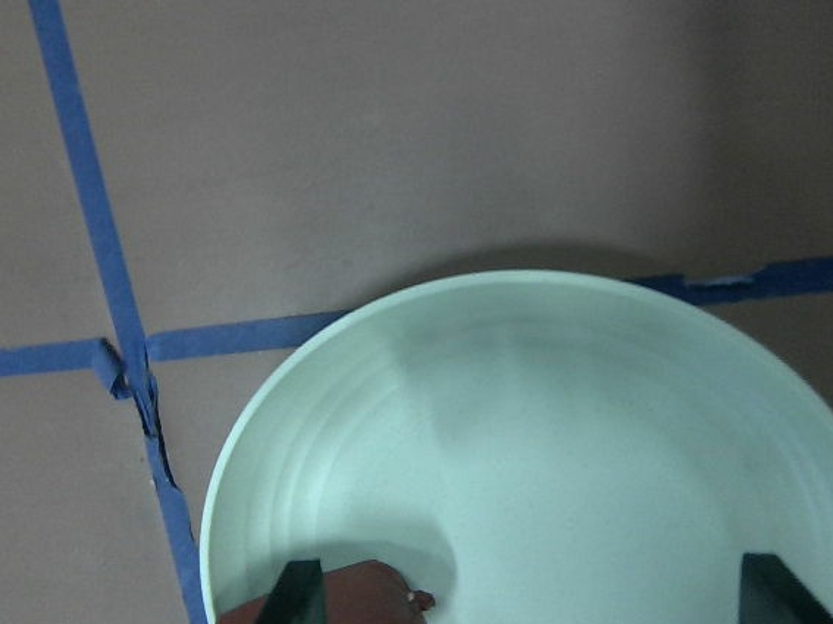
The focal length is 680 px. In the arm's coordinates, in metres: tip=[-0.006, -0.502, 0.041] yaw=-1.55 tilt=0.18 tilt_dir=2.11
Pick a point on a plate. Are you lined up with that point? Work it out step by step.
Plate: at (566, 450)
Going straight down, the gripper lands at: (541, 486)
Error right in the picture ≈ 0.007 m
Error up in the picture ≈ 0.013 m
Picture right, in the arm's axes = (cos(yaw), sin(yaw)) = (cos(-1.55), sin(-1.55)) = (0.021, -1.000)
Picture up, in the arm's axes = (-sin(yaw), cos(yaw)) = (1.000, 0.021)
Move = error right × picture right + error up × picture up = 0.007 × (0.021, -1.000) + 0.013 × (1.000, 0.021) = (0.013, -0.007) m
Goal = tip + move = (-0.006, -0.502) + (0.013, -0.007) = (0.007, -0.509) m
Length of the move = √(0.013² + (-0.007)²) = 0.015 m
Lined up (within 0.02 m)? 0.015 < 0.02, so yes
